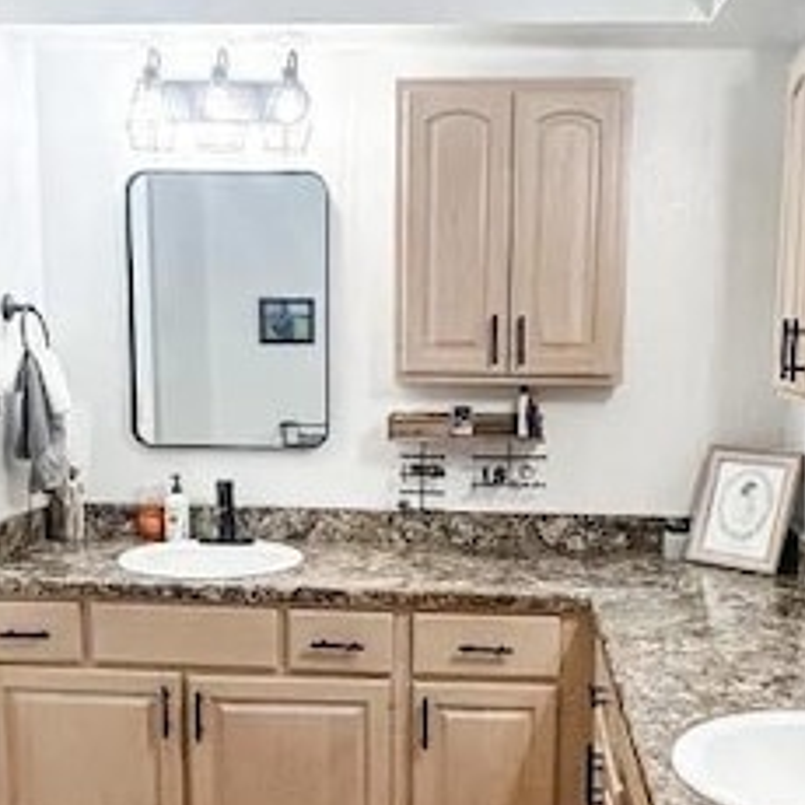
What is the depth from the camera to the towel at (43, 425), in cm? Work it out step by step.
Opposite edges: (27, 340), (38, 492)
Actual size parallel to the image plane: about 39.9 cm
Apparent size = sqrt((38 - 27)^2 + (492 - 340)^2) = 152 px
Focal length: about 1120 px
Depth = focal length * actual size / apparent size = 1120 * 39.9 / 152 = 294.0 cm
